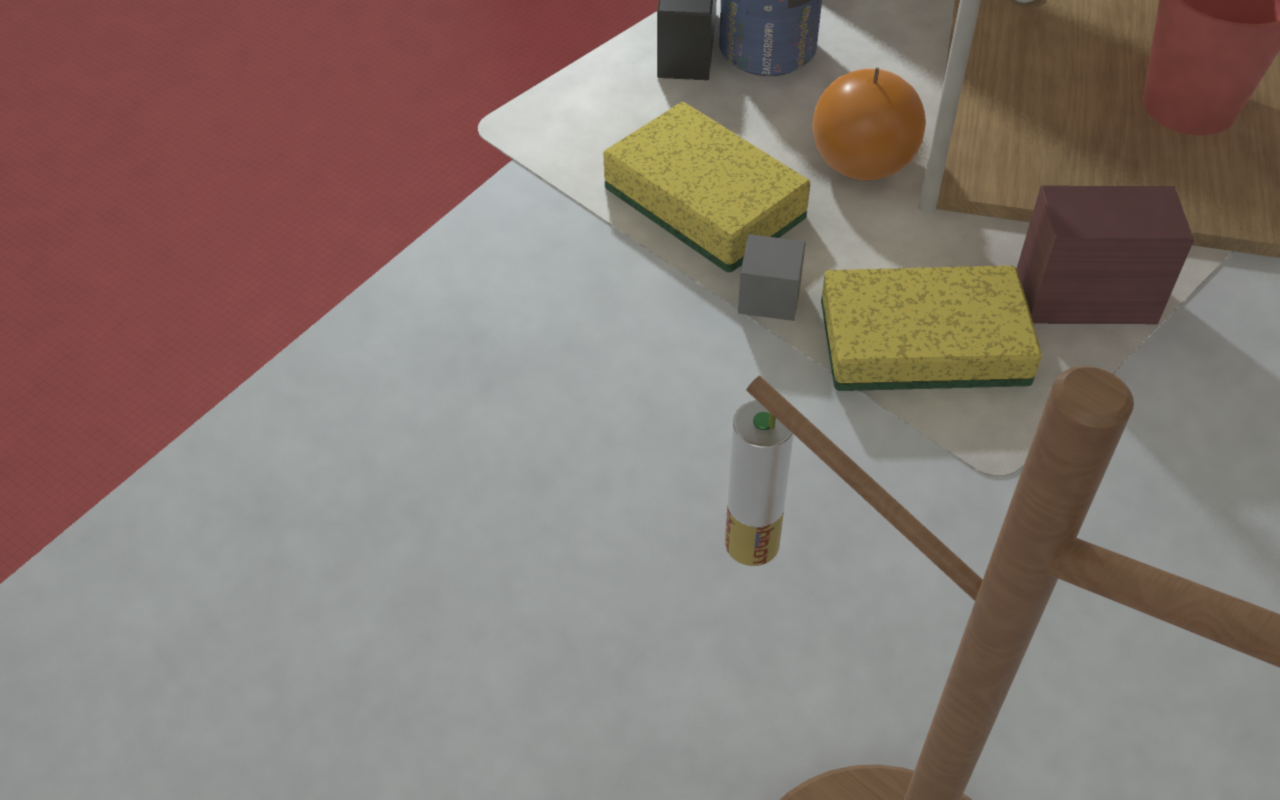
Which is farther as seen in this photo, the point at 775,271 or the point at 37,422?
the point at 37,422

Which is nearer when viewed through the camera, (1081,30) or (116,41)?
(1081,30)

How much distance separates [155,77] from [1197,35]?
202.6 centimetres

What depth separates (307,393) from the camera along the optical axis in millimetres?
738

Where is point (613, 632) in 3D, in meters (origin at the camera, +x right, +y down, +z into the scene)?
(-0.013, 0.114, 0.638)

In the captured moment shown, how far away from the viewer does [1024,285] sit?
2.528ft

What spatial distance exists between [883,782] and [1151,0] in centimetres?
65.0

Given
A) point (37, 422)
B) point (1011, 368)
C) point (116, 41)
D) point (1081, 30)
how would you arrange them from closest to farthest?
point (1011, 368), point (1081, 30), point (37, 422), point (116, 41)

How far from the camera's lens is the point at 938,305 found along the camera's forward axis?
2.420ft

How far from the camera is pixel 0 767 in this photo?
0.598 meters

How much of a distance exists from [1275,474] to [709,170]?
0.364 m

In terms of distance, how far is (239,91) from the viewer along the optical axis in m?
2.340

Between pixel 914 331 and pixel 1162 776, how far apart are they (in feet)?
0.861

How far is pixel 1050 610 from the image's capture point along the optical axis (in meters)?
0.643

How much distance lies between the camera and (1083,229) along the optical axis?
0.714 m

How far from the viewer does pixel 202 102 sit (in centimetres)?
232.1

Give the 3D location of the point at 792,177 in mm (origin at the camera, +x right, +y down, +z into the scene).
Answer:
(94, -137, 801)
